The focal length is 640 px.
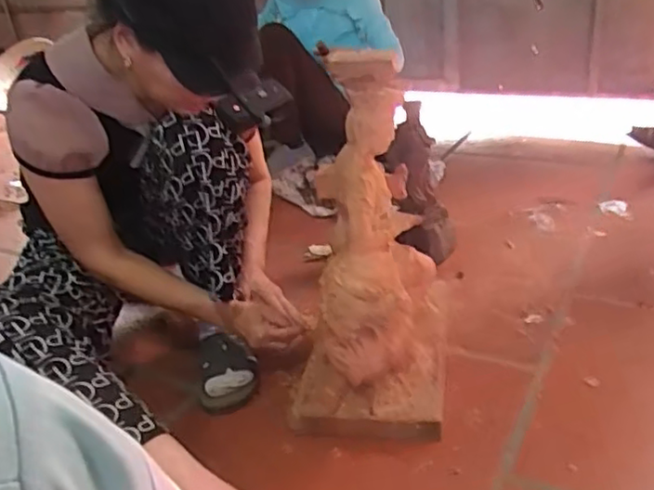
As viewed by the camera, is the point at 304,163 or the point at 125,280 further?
the point at 304,163

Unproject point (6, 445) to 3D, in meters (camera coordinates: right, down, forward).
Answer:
(-0.080, 0.050, 0.166)

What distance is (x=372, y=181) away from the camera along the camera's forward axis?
2.967 ft

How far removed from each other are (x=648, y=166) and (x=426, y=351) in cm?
119.6

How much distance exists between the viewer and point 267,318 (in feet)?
3.367

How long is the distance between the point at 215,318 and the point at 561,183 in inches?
44.74

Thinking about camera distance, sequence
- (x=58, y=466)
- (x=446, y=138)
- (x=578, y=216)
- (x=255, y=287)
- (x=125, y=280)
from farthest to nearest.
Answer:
(x=446, y=138) → (x=578, y=216) → (x=255, y=287) → (x=125, y=280) → (x=58, y=466)

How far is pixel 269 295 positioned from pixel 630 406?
23.90 inches

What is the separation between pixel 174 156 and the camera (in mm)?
914

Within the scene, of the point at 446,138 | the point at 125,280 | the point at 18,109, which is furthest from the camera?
the point at 446,138

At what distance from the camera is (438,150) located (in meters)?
2.100

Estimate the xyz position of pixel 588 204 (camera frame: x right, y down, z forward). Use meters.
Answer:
(0.672, -0.104, 1.603)

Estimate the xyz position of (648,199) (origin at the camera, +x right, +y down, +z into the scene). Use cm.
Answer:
(84.3, -11.8, 162.4)

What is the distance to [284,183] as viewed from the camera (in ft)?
6.017

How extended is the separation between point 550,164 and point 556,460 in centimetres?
125.4

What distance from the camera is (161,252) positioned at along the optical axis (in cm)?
113.8

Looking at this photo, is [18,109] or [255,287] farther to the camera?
[255,287]

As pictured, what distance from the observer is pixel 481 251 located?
1439mm

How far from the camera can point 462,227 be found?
1538mm

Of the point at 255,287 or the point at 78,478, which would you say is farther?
the point at 255,287

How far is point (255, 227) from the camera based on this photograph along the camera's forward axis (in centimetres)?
120.3

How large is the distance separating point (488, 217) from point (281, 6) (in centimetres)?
79.8

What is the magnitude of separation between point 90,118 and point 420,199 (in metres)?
0.691
